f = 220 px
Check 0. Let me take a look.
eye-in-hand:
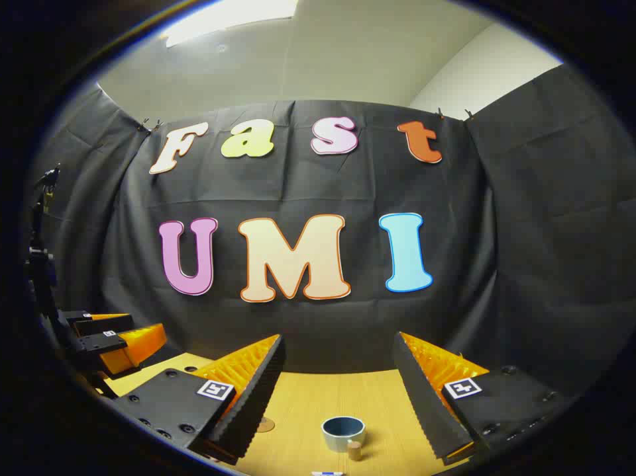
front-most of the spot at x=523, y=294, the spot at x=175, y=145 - The spot at x=523, y=294
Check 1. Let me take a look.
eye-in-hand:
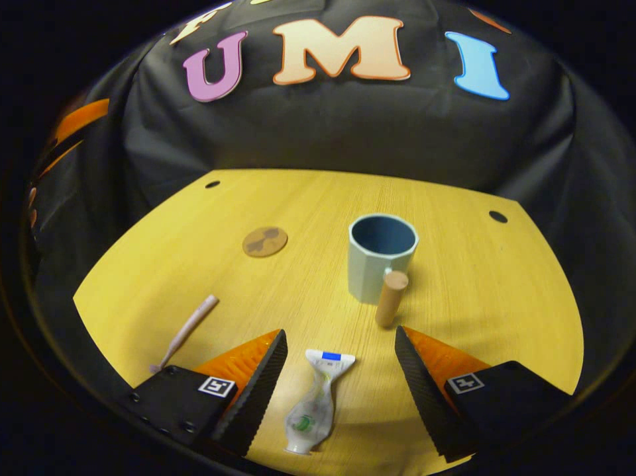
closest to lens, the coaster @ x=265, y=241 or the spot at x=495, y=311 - The spot at x=495, y=311
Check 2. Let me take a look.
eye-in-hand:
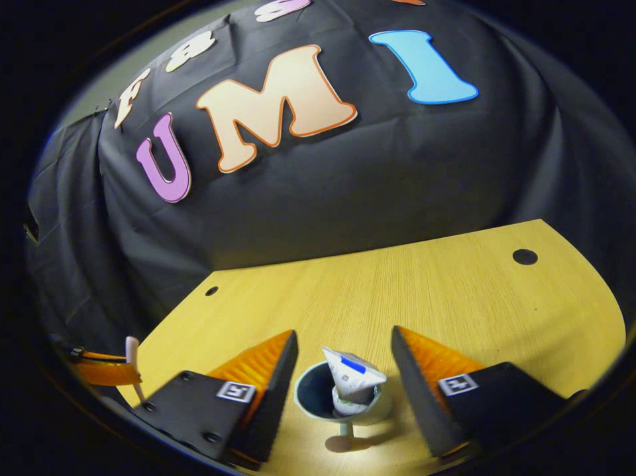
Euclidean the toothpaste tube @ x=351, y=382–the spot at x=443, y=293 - 26.9 cm
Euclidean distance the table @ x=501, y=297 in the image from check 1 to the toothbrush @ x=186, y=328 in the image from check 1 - 46.8 cm
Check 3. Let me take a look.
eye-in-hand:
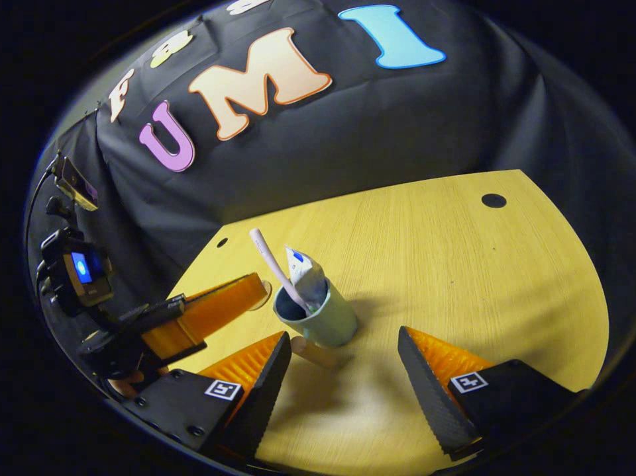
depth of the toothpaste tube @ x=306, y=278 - 20.9 cm
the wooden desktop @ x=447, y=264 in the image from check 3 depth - 28.1 cm
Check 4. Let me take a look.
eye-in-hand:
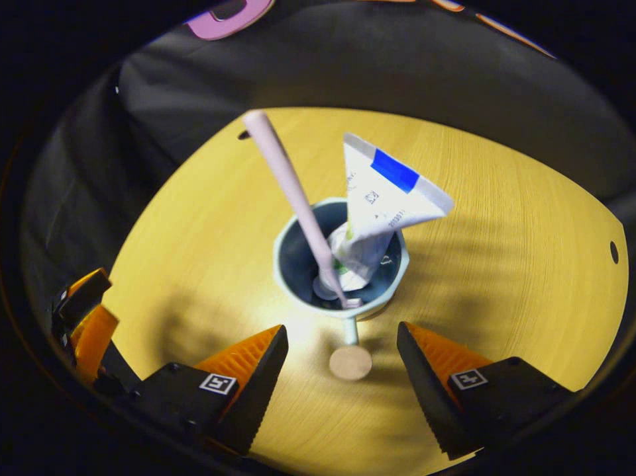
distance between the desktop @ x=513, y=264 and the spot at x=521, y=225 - 8.1 cm
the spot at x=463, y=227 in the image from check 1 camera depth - 36.8 cm
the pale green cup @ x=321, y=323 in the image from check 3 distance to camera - 21.6 cm
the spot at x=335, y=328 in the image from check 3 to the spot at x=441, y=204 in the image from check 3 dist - 35.6 cm
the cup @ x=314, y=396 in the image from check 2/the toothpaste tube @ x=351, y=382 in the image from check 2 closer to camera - The toothpaste tube
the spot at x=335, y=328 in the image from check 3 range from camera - 23.2 cm
